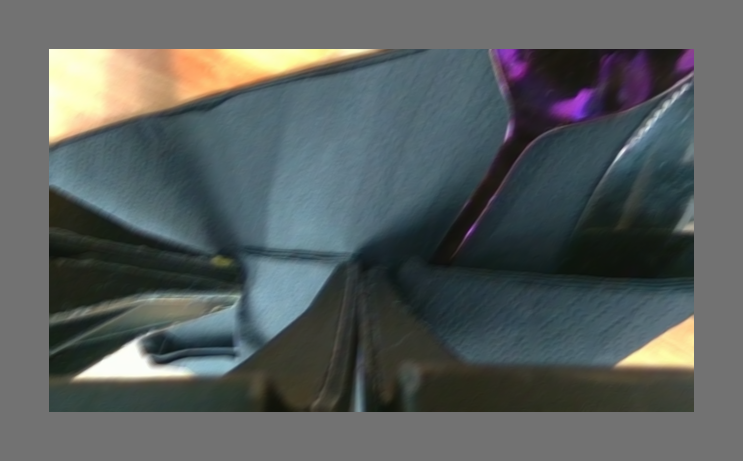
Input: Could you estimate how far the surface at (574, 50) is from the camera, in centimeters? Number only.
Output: 9.5
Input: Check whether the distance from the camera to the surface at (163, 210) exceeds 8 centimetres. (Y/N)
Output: Y
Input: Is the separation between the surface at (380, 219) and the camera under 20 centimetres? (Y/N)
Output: Y
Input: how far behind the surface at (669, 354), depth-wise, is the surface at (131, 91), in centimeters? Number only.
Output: 2.3
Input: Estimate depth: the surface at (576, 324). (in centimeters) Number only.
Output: 12.4
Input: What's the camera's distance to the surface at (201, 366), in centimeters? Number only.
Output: 20.3
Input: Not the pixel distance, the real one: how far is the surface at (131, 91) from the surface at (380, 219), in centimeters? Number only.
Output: 7.8
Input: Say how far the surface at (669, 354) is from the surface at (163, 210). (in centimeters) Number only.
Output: 14.2
